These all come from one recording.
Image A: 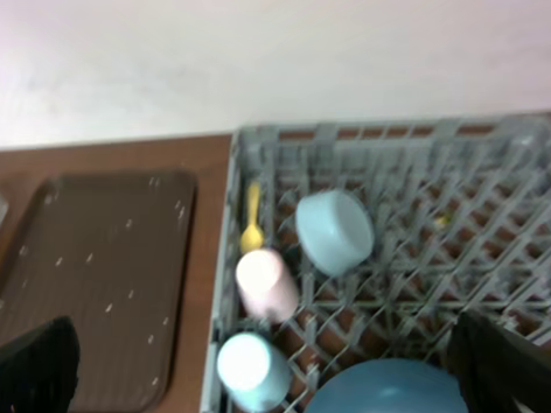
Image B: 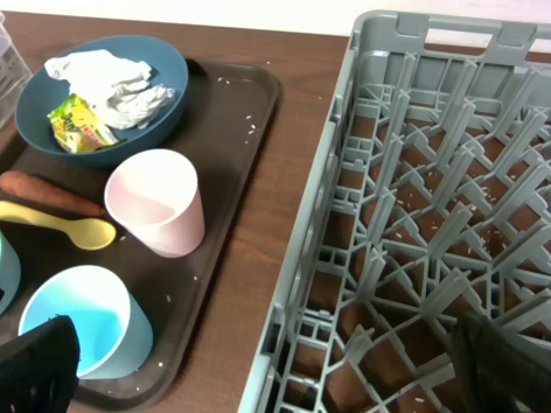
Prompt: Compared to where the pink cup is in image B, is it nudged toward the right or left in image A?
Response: right

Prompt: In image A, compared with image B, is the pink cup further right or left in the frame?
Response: right

